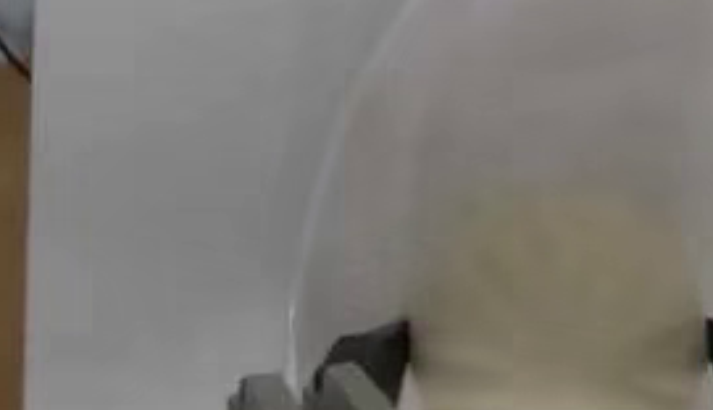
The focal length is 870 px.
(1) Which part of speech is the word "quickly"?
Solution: The word "quickly" is an adverb.
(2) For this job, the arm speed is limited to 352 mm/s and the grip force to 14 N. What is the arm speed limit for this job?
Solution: The arm speed is limited to 352 mm/s.
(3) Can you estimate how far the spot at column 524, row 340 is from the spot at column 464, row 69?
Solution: roughly 3.1 in
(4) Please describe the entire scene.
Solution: The view is blurred and is mostly filled by a pale grey area crossed by a light curved line. A pale yellowish-beige form occupies the lower right, with dark gripper parts beside it at the bottom. A narrow brown strip runs along the left edge.
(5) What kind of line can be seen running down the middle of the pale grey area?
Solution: A thin, pale, curved line runs down through the pale grey area.
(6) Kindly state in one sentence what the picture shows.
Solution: The picture shows a blurred close-up of dark gripper parts beside a pale beige form, against a light grey background.
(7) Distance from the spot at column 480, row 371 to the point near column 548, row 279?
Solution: roughly 1.3 in
